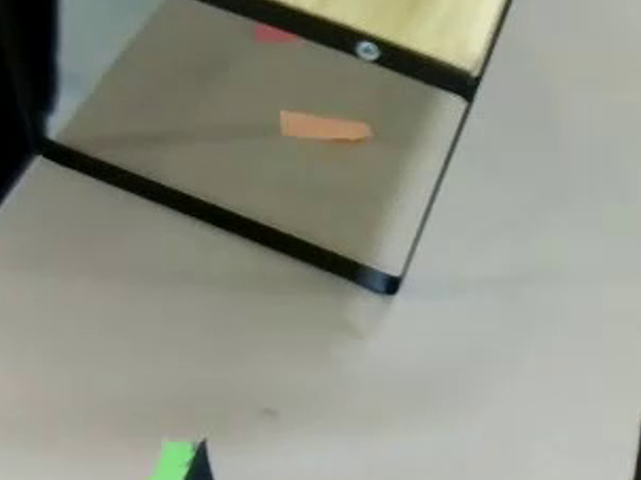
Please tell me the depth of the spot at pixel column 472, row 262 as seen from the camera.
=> 15.5 inches.
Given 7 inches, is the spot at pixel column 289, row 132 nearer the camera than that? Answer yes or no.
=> No.
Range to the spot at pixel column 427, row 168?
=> 16.6 inches.
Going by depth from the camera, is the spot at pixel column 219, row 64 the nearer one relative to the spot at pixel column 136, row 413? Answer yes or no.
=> No.
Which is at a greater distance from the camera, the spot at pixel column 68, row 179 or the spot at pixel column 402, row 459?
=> The spot at pixel column 68, row 179.
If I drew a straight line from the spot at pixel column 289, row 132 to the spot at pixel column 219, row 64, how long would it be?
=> 2.5 inches.
